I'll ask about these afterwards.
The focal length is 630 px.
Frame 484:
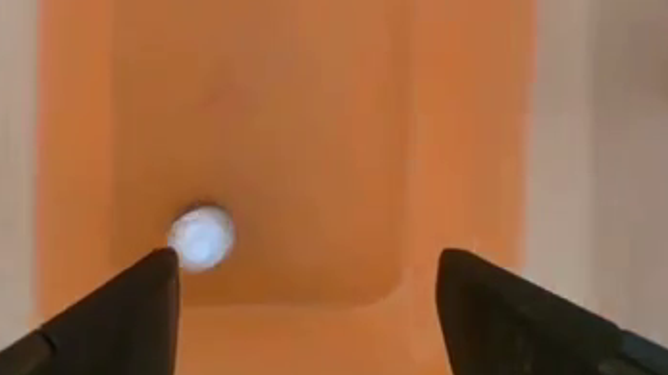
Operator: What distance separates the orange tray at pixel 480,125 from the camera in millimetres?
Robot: Close to 238 millimetres.
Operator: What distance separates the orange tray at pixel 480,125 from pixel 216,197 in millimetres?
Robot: Looks like 101 millimetres.
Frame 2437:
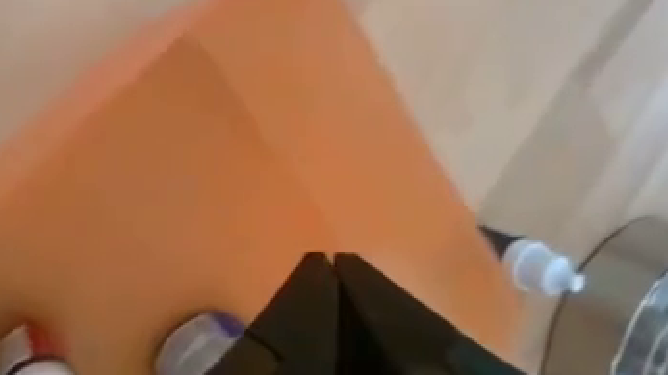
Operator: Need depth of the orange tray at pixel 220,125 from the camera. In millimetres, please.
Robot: 189 millimetres or so.
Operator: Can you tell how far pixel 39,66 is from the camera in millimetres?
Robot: Estimated at 155 millimetres.
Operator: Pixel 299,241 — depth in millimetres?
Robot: Pixel 299,241 sits about 215 millimetres away.
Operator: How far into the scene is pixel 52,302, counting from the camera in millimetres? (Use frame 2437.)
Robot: That's 171 millimetres.
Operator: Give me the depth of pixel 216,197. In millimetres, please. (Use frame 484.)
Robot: I'd estimate 222 millimetres.
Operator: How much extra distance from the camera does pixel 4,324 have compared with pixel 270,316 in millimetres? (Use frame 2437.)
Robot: It's 88 millimetres farther away.
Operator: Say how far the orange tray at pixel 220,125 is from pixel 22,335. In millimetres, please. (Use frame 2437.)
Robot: It comes to 82 millimetres.
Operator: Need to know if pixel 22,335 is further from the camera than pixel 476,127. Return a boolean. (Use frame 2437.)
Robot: False
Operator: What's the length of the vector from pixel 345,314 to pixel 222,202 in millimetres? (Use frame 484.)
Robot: Best guess: 62 millimetres.
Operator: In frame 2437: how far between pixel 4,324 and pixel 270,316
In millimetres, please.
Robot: ~123 millimetres
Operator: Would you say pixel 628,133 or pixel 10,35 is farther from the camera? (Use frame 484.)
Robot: Pixel 628,133, by depth.
